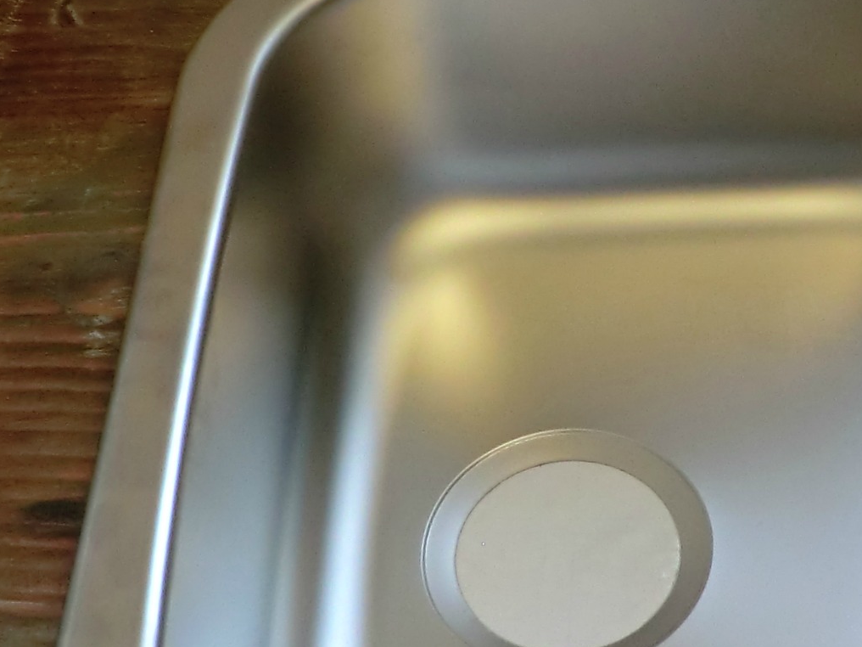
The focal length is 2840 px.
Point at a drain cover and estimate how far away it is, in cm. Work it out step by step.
Location: (567, 552)
Edge pixels: (424, 566), (708, 535)
Size in pixels = sqrt((708 - 424)**2 + (566 - 535)**2) = 286 px
True size ~ 9.9 cm
Distance from the camera = focal length * true size / size in pixels = 2840 * 9.9 / 286 = 98.3 cm
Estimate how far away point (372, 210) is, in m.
1.083
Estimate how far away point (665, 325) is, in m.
1.055
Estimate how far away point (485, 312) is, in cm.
107.2
